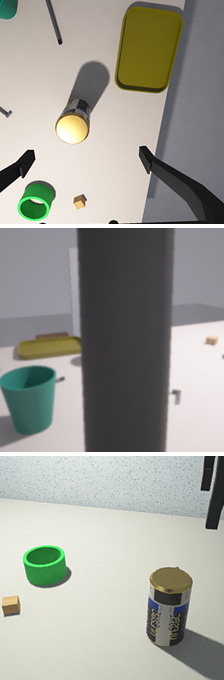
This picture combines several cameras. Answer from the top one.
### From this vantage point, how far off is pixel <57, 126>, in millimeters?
roughly 285 millimeters

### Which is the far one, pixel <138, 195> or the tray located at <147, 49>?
pixel <138, 195>

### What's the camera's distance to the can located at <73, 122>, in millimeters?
roughly 287 millimeters

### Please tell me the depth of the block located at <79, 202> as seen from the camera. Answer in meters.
roughly 0.471 meters

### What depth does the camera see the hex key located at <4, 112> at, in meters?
roughly 0.377 meters

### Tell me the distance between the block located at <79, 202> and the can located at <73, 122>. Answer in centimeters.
roughly 31.8 centimeters

